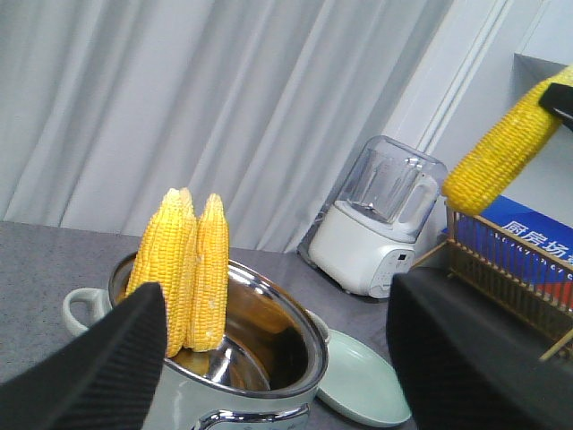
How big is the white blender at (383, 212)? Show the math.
Real size ~ 36.2 cm
Edge pixels: (342, 287), (417, 151)
Size in pixels = sqrt((417 - 342)**2 + (287 - 151)**2) = 155 px
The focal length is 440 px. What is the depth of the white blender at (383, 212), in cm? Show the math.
Distance = focal length * real size / size in pixels = 440 * 36.2 / 155 = 102.8 cm
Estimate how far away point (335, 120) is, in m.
0.981
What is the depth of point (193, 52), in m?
0.733
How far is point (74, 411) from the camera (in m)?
0.064
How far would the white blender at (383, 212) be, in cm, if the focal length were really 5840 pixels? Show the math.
Distance = focal length * real size / size in pixels = 5840 * 36.2 / 155 = 1363.9 cm
